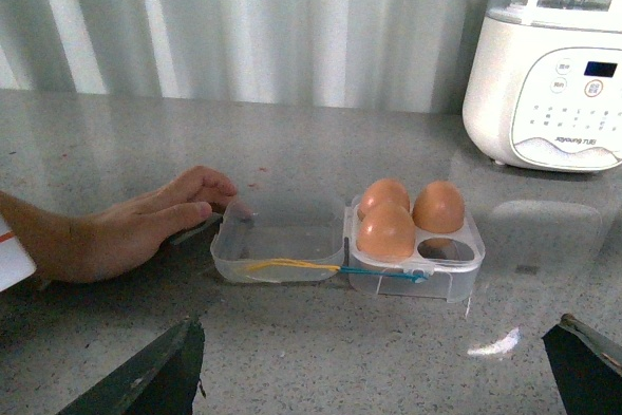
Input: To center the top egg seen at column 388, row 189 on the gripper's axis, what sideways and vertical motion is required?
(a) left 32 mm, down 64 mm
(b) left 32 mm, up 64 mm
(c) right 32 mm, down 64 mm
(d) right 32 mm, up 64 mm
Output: (c)
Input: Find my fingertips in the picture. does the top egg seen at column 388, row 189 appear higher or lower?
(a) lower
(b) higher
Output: (b)
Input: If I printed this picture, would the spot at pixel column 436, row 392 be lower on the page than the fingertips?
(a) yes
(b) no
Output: (a)
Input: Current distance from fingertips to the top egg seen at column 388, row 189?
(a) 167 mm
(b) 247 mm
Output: (b)
